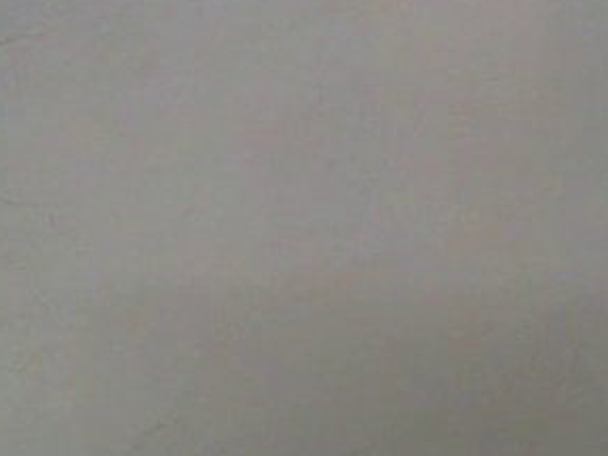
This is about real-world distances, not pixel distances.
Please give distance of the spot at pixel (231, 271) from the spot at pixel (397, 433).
approximately 57 millimetres
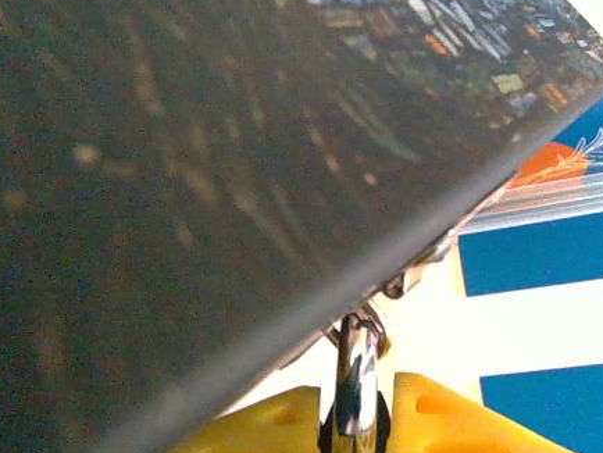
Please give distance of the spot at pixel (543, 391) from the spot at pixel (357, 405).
approximately 700 millimetres
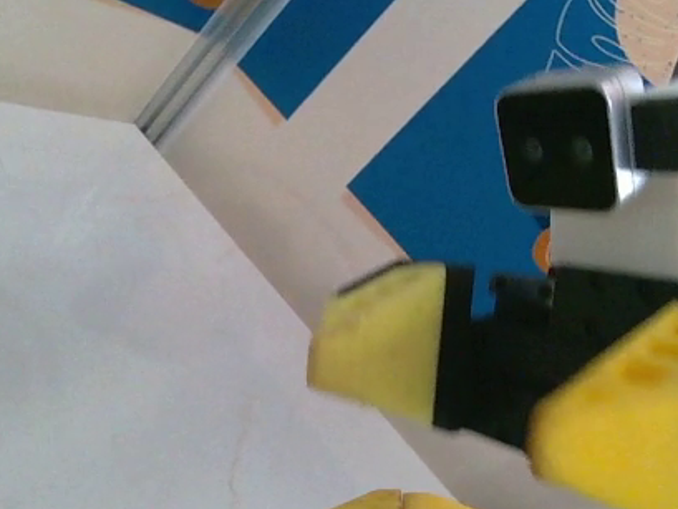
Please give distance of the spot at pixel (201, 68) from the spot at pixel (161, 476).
approximately 539 millimetres
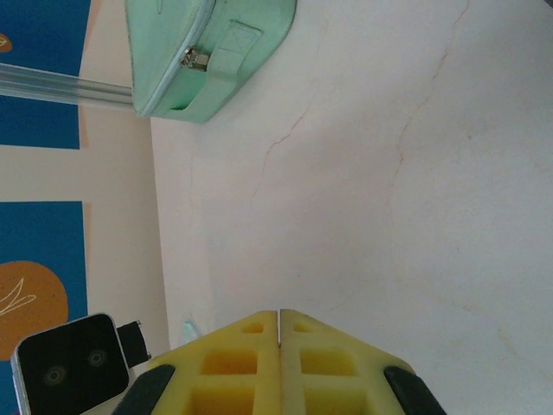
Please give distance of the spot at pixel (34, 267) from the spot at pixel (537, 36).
approximately 735 millimetres
